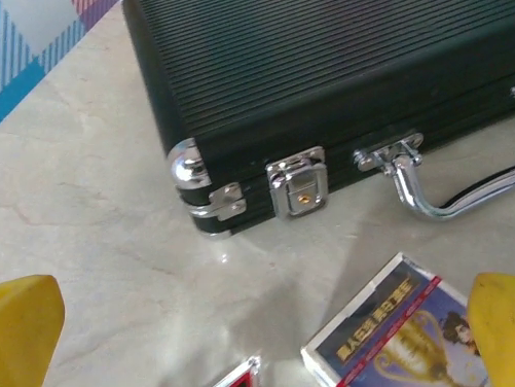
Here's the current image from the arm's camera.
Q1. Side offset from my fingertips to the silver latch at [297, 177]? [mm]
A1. That's 16 millimetres to the right.

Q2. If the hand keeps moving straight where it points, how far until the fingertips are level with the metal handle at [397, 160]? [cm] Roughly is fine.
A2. Something like 10 centimetres.

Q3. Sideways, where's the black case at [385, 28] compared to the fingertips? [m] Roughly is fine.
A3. From here, 0.06 metres to the right.

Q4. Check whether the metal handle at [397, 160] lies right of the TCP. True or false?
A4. true

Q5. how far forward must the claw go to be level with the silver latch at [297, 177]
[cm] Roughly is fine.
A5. About 8 centimetres.

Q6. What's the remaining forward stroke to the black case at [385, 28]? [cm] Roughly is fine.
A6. 15 centimetres along the approach axis.

